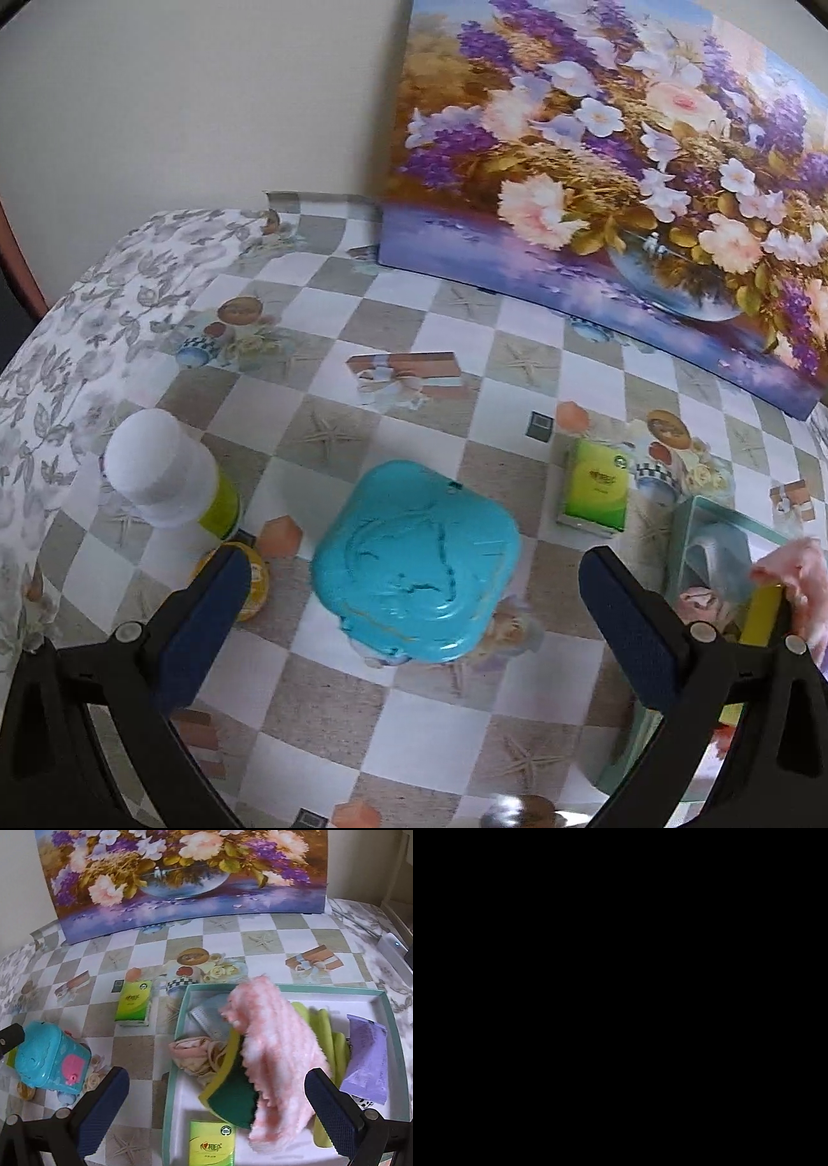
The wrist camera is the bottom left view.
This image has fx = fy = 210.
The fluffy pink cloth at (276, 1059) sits 14.0 cm from the camera.
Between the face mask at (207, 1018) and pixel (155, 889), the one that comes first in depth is the face mask at (207, 1018).
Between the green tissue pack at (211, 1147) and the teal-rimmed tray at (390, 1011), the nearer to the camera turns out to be the green tissue pack.
